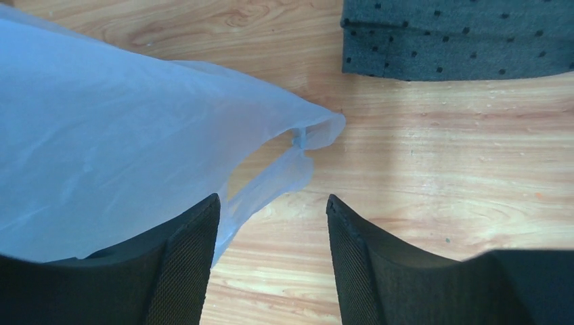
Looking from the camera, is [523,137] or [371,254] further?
[523,137]

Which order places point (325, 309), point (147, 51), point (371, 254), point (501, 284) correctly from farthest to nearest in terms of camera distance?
1. point (147, 51)
2. point (325, 309)
3. point (371, 254)
4. point (501, 284)

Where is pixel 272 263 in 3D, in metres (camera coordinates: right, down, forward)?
(-0.013, 0.110, 0.314)

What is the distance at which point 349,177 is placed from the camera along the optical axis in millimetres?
268

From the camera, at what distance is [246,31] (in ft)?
0.92

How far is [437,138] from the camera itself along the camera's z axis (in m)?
0.24

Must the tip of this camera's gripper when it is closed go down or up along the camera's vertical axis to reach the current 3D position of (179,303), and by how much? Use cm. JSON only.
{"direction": "down", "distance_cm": 2.5}

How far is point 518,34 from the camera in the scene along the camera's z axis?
18.7cm

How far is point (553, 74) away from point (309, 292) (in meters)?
0.27

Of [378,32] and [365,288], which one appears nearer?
[365,288]

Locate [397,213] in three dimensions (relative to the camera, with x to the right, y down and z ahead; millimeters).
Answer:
(101, 47, 259)

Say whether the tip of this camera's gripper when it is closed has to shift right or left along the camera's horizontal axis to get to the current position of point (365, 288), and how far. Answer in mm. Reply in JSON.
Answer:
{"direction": "right", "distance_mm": 27}

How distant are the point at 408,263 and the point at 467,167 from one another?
0.21m

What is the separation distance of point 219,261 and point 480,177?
0.28 m

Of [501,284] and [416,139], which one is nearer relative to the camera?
[501,284]

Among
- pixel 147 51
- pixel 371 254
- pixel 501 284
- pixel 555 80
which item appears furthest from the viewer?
pixel 147 51

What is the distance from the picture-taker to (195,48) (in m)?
0.30

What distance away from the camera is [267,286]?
322mm

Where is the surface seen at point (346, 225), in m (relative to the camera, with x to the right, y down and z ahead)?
(0.021, 0.022, 0.099)

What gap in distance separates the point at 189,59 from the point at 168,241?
266 millimetres

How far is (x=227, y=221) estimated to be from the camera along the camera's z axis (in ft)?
1.01

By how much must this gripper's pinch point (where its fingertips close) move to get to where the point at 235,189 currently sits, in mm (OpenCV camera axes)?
(-47, 11, 163)

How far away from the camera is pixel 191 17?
0.30 metres

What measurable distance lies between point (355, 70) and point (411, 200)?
122 mm

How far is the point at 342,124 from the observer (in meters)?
0.26

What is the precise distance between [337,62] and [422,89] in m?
0.07

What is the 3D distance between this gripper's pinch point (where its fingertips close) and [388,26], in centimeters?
15.3
